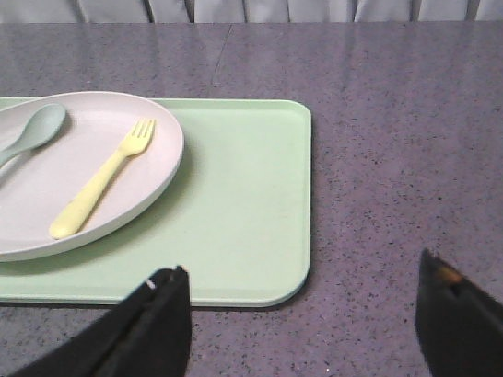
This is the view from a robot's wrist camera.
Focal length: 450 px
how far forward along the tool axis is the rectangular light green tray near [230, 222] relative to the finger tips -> 23.7 cm.
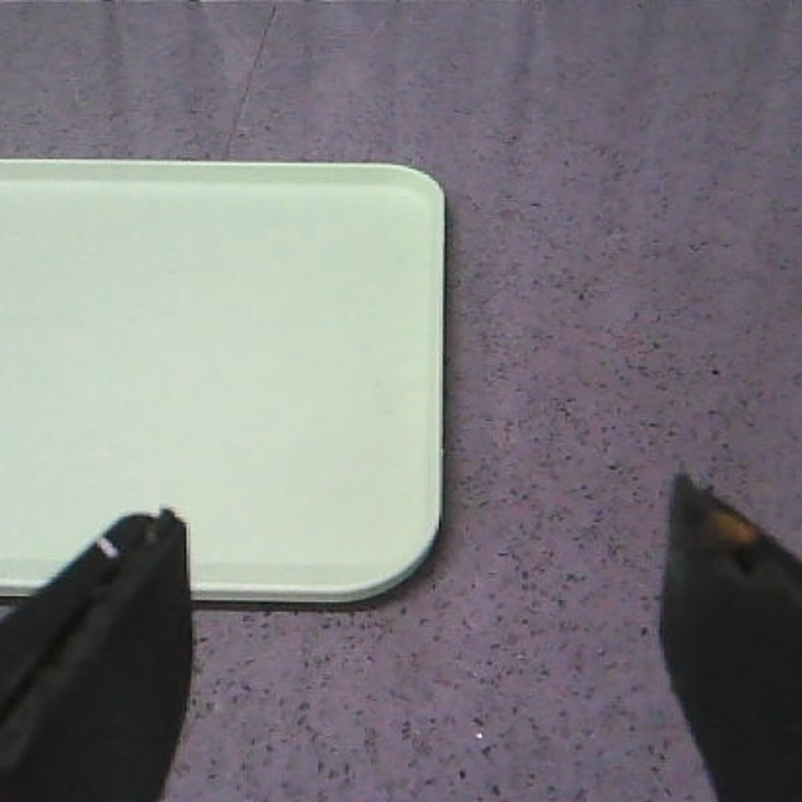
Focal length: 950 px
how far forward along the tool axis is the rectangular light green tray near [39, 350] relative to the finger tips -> 27.6 cm.
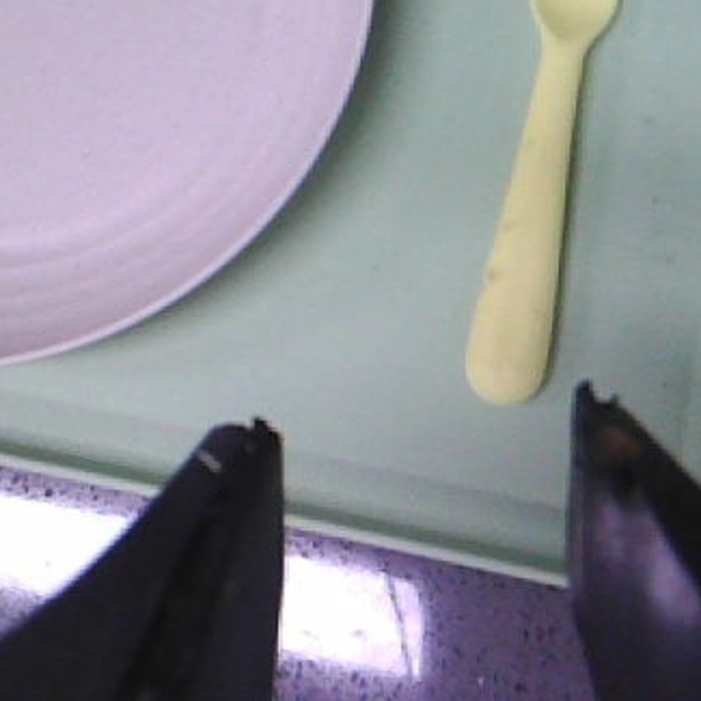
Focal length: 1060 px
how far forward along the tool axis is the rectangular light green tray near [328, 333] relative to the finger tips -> 17.1 cm.
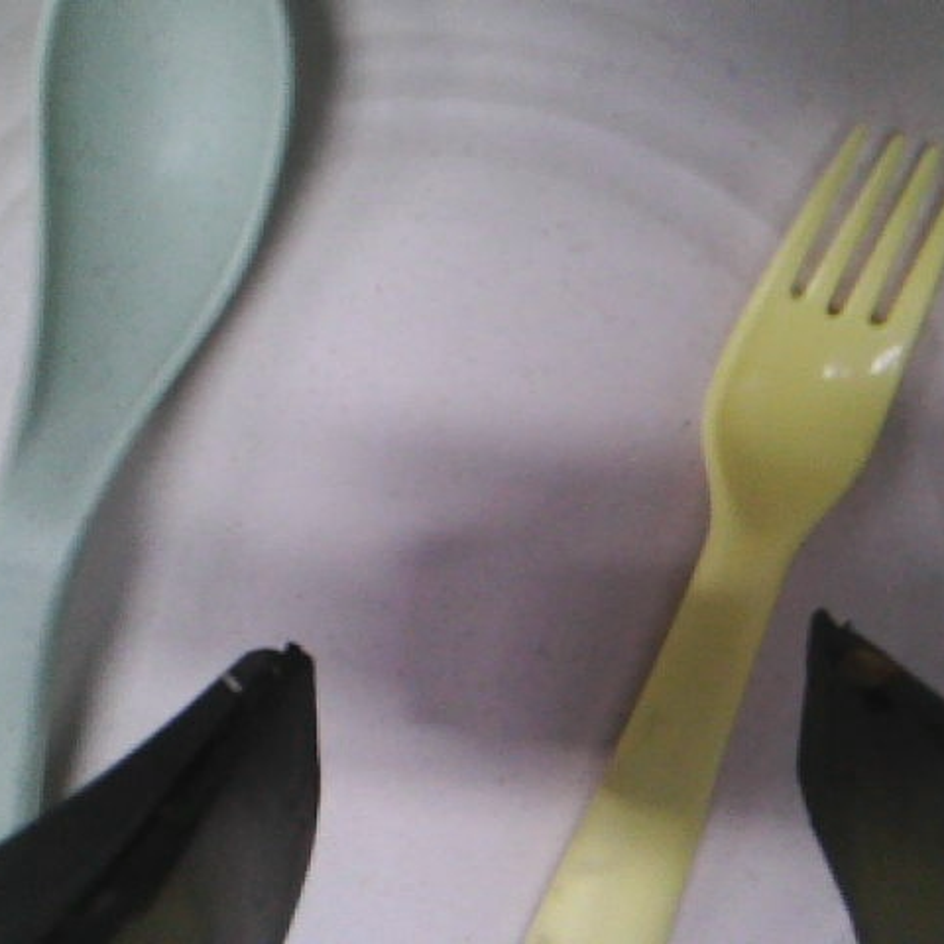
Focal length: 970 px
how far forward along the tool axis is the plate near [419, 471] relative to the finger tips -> 4.4 cm.
